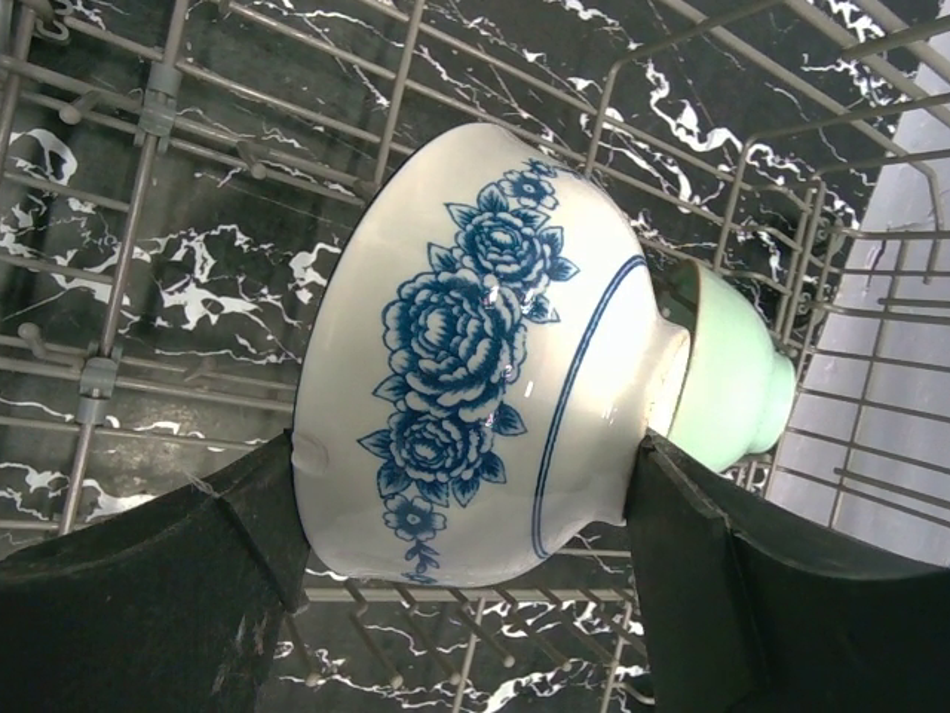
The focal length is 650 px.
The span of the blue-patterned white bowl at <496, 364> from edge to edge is 6.9 centimeters.
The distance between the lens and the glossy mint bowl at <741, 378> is 29.0 centimeters.
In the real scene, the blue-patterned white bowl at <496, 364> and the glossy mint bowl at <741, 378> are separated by 20.5 centimeters, point to point.
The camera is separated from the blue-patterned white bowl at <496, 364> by 11.6 centimeters.
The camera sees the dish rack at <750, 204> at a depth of 44.8 centimeters.
